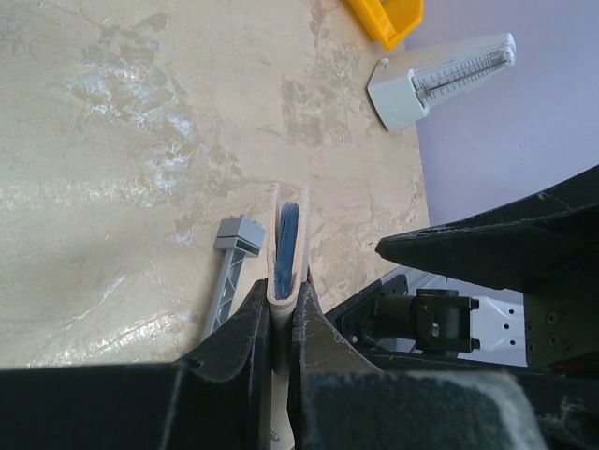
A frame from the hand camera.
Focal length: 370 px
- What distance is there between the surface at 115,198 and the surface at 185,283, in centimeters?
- 9 centimeters
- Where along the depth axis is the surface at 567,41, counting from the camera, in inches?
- 22 inches
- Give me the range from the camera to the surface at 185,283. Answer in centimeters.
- 32 centimeters
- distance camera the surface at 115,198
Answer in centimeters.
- 28 centimeters
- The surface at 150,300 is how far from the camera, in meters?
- 0.30 meters
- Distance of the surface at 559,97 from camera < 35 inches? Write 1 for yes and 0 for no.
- 1
